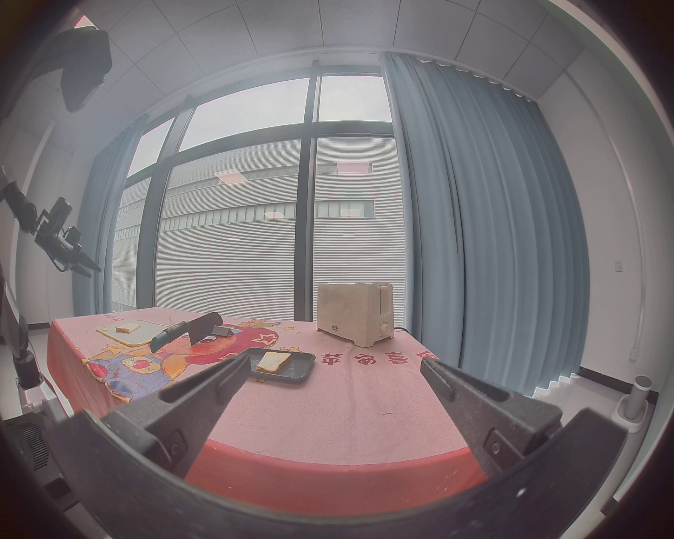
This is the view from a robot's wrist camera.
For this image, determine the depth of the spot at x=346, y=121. 1075 millimetres
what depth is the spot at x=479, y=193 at 839 millimetres
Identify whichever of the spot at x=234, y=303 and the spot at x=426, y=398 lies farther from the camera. the spot at x=234, y=303
